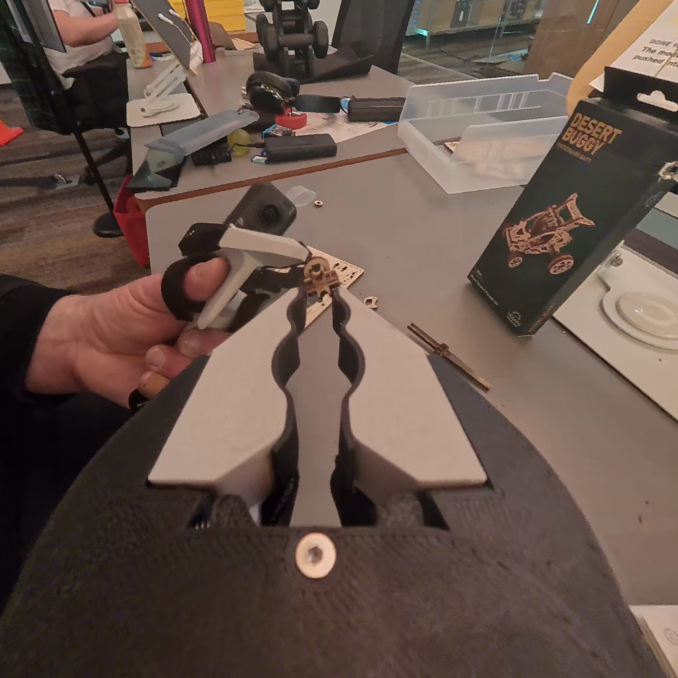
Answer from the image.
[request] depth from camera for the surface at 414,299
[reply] 383mm
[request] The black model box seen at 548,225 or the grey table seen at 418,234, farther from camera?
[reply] the grey table
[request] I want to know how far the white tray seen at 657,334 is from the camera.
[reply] 340mm
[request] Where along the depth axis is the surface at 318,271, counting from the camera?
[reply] 151mm
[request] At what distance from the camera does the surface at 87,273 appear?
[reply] 1433mm
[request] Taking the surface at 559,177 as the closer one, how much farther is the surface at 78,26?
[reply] 982mm
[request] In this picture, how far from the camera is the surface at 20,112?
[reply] 2796mm
